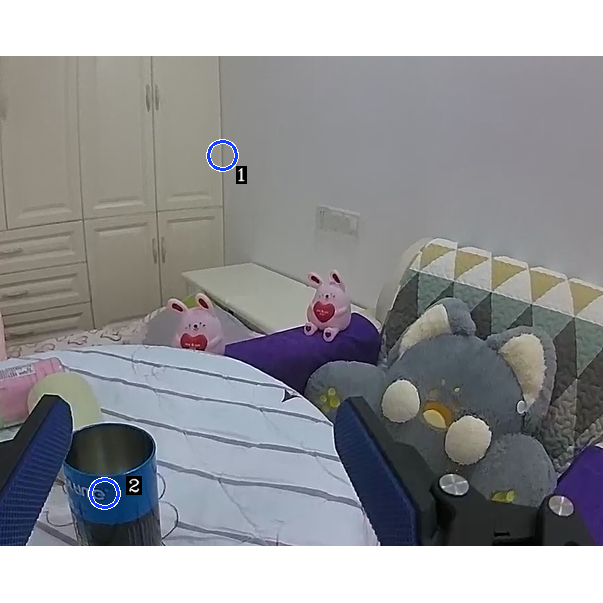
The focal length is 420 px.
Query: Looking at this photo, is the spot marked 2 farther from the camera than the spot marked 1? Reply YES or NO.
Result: NO
